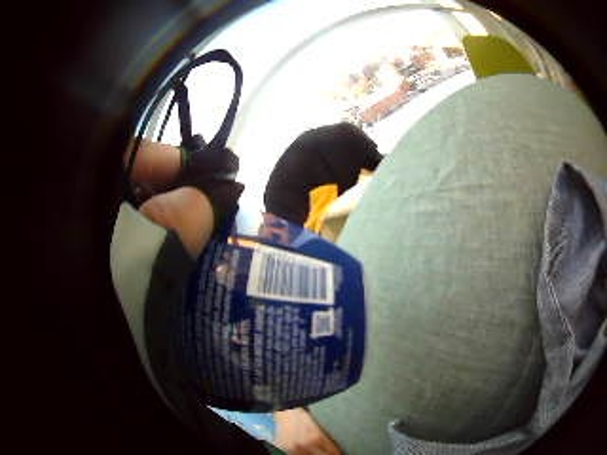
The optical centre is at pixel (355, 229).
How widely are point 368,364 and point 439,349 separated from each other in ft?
0.223

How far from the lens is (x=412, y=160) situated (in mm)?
169

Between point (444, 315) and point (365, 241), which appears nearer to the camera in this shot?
point (444, 315)

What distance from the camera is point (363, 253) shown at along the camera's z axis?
6.83 inches

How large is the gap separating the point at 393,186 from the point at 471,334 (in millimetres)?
166

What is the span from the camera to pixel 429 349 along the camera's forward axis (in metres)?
0.075

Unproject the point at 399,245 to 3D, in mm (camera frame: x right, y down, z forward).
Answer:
(39, 15, 136)

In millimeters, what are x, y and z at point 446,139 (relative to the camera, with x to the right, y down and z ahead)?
(100, -100, 134)

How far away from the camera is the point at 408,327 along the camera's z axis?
95 millimetres

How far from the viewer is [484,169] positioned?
9.1 cm

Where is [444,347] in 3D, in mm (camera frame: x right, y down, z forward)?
(57, 76, 69)

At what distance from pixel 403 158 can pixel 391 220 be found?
3.70 inches

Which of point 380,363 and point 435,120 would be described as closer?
point 380,363

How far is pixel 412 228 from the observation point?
0.131 m

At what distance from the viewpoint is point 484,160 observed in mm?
92

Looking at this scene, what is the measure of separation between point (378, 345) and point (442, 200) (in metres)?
0.134

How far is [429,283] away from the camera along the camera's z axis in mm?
98

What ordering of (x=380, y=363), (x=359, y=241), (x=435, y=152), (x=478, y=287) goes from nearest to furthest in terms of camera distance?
(x=478, y=287), (x=380, y=363), (x=435, y=152), (x=359, y=241)

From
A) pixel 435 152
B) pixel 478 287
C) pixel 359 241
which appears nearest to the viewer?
pixel 478 287

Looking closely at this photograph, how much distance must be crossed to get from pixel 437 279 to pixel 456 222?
44mm

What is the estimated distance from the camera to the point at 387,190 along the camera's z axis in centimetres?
18.6

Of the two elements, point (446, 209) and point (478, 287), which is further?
point (446, 209)

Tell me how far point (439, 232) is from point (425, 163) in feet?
0.274
